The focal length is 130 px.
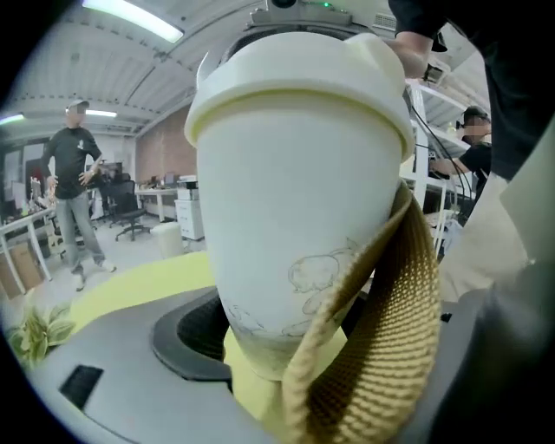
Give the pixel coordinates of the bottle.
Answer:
(295, 216)

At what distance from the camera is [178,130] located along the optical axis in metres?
2.029

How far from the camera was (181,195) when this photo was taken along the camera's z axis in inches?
63.68
